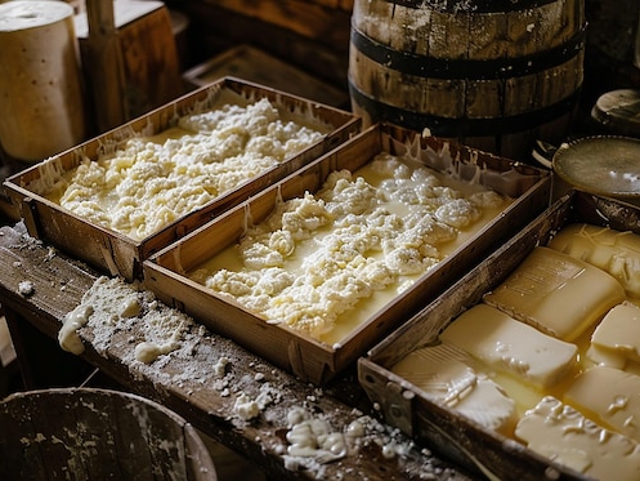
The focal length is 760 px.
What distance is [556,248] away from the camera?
7.97ft

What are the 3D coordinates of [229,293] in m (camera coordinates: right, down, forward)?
(-0.27, 0.16, 2.31)

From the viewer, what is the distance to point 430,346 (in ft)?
6.91

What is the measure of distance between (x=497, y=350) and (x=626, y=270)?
56 cm

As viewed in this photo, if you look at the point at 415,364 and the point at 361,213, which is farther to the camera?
the point at 361,213

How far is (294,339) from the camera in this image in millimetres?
2060

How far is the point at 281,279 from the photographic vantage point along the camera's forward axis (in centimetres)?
235

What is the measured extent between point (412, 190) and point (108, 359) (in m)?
1.20

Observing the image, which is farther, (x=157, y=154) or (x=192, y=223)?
(x=157, y=154)

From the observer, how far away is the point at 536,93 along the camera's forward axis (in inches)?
110

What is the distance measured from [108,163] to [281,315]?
1182mm

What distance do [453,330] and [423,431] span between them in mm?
337

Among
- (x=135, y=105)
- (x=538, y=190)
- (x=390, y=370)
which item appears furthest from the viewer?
(x=135, y=105)

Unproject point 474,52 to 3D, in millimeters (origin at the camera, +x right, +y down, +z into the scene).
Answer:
(540, -657, 2665)

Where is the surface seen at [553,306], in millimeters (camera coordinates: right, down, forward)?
(669, 188, 2189)

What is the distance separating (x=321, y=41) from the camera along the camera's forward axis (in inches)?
190

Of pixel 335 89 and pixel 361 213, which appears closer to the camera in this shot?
pixel 361 213

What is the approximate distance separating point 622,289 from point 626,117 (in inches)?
38.6

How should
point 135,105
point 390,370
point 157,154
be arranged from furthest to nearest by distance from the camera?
point 135,105 > point 157,154 > point 390,370

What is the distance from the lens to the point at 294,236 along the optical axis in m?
2.57

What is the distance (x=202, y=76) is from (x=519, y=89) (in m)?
2.58

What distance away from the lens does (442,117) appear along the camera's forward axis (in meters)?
2.82

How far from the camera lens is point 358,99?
3.09 meters
